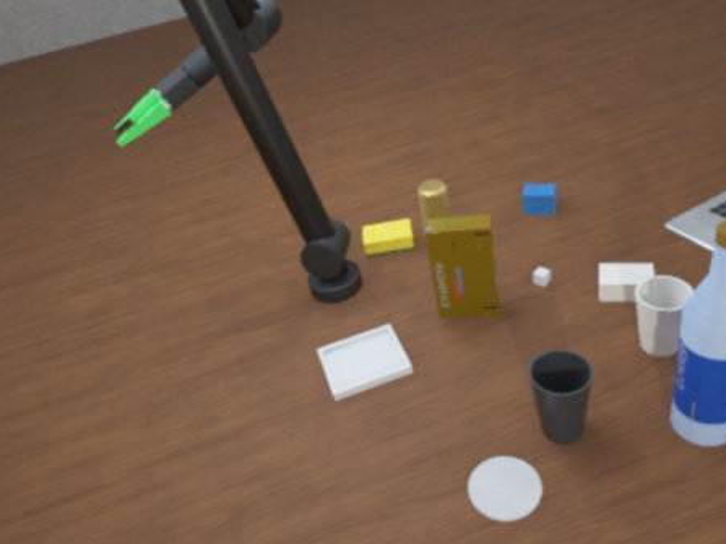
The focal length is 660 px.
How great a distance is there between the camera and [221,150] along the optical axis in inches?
72.25

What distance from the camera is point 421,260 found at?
4.054 ft

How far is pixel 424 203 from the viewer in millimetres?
1183

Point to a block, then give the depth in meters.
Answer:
(621,281), 1.025 meters

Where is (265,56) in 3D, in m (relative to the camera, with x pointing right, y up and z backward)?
(-0.365, 0.813, -2.472)

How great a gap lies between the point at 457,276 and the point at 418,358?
0.142 meters

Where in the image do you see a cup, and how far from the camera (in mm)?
(561, 408), 797 mm

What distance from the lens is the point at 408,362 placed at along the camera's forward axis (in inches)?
39.64

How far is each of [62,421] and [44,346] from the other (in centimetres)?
23.0

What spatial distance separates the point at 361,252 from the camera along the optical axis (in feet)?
4.255

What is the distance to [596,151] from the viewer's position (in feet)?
4.701

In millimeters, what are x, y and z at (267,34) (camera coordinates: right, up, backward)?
(-157, 389, -1077)

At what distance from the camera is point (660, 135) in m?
1.436

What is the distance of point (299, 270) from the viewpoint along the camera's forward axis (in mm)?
1289
